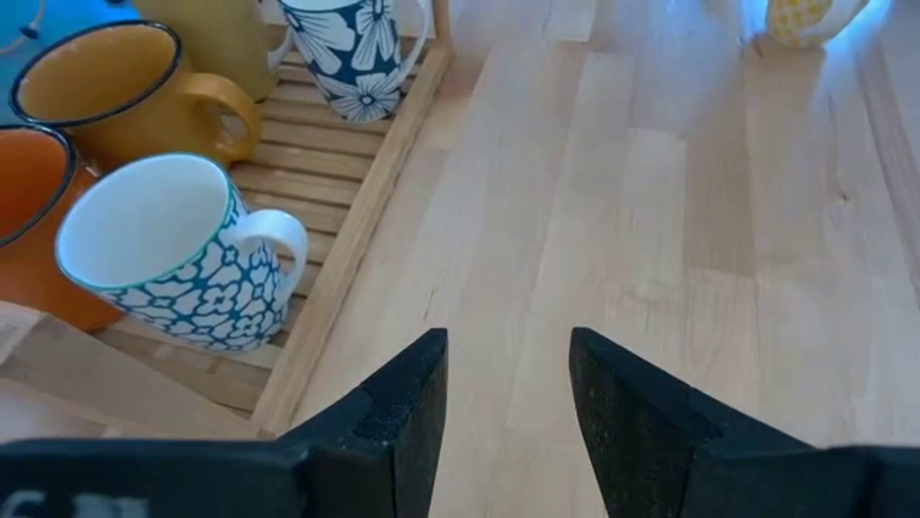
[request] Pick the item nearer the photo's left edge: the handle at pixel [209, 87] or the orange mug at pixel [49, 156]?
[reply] the orange mug
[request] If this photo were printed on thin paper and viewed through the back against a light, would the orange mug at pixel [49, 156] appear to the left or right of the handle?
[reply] right
